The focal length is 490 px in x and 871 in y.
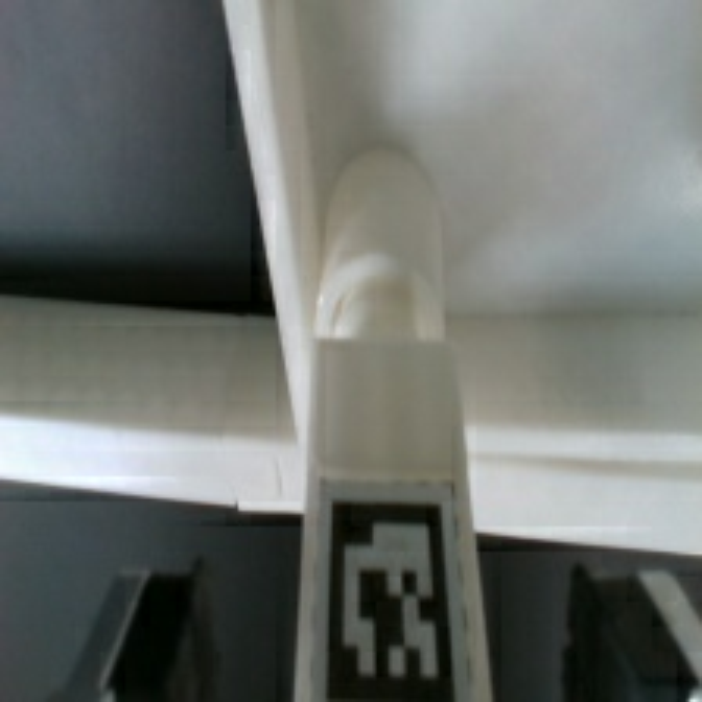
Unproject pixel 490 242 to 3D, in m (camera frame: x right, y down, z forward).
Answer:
(0.039, -0.017, 0.145)

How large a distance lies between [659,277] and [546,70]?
54 millimetres

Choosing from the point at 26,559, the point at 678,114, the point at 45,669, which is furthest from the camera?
the point at 45,669

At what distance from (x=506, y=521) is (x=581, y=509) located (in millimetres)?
22

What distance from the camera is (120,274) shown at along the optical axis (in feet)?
0.543

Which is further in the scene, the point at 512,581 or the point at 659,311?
the point at 512,581

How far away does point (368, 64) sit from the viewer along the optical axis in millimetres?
125

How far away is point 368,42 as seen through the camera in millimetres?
123

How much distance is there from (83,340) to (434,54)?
127 mm

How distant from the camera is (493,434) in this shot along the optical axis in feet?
0.467

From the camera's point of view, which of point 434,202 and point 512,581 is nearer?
point 434,202

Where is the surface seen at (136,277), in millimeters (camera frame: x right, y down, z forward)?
(-73, -13, 165)

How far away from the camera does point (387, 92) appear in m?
0.128

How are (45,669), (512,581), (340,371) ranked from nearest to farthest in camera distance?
(340,371) < (512,581) < (45,669)

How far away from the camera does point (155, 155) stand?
0.475 feet

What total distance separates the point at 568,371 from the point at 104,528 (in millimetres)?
204

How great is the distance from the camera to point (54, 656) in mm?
298

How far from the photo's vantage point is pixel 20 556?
25.1 centimetres

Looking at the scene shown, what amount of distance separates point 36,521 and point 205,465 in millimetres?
131

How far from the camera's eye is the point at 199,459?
159 millimetres

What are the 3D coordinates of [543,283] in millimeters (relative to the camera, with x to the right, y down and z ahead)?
(56, -10, 149)

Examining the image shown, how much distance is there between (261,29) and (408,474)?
0.197 feet

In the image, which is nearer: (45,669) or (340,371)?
(340,371)
